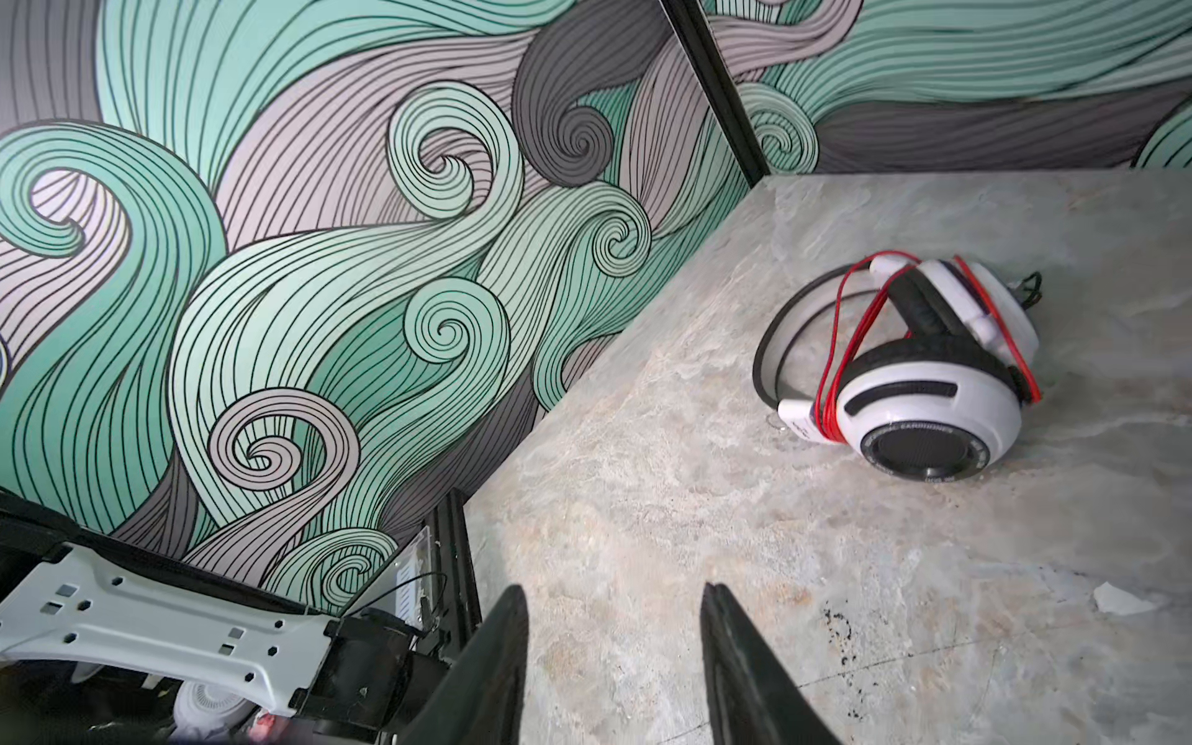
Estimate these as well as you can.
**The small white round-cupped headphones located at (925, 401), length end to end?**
~21.9 cm.

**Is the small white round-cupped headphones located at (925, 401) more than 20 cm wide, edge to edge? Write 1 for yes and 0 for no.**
0

